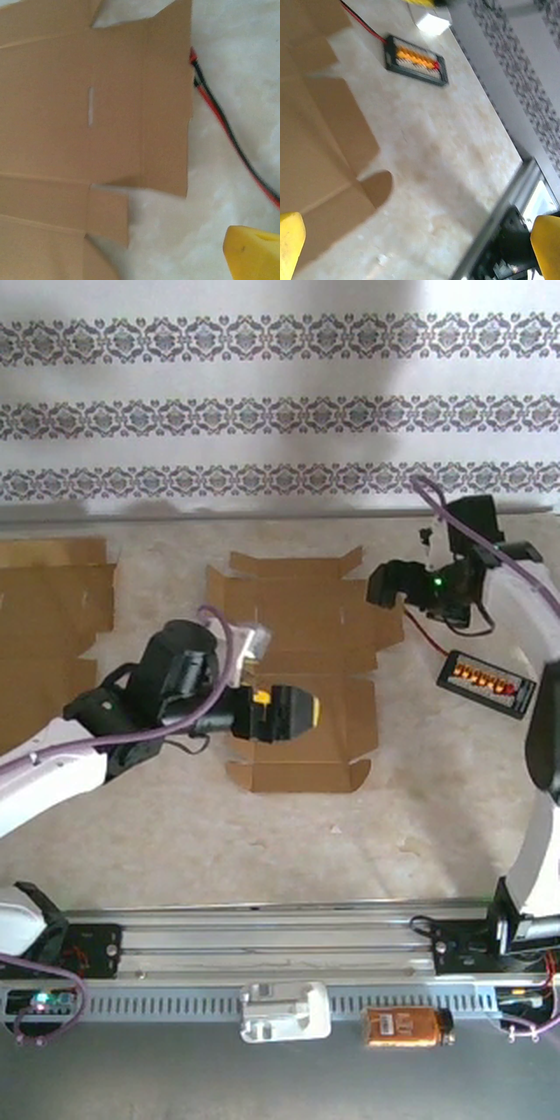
> sideways move needed to align with the cardboard @ (63, 121)?
A: left 1.7 inches B: right 1.7 inches
A
> How deep is the cardboard @ (63, 121) relative to the fingertips, in the gripper's pointing direction?
A: 9.4 inches B: 6.5 inches
B
